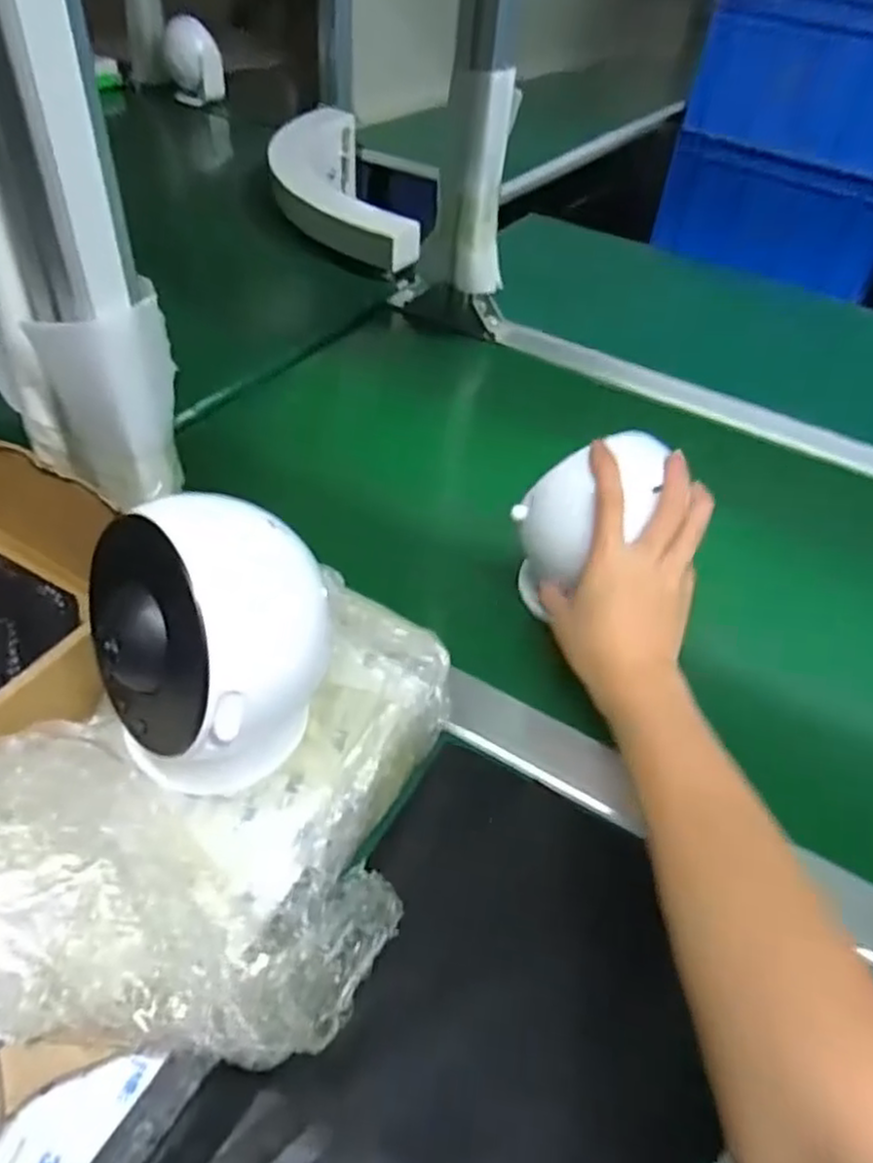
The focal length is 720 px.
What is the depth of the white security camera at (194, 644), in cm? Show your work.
Edge pixels: (209, 492), (209, 795)
Physical span ≈ 12.8 cm
Apparent span = 795 - 492 = 303 px
Depth = focal length · physical span / apparent span = 720 · 12.8 / 303 = 30.4 cm
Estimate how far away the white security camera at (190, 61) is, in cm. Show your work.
Edge pixels: (181, 14), (203, 106)
Physical span ≈ 17.9 cm
Apparent span = √((203 - 181)² + (106 - 14)²) = 95 px
Depth = focal length · physical span / apparent span = 720 · 17.9 / 95 = 135.7 cm
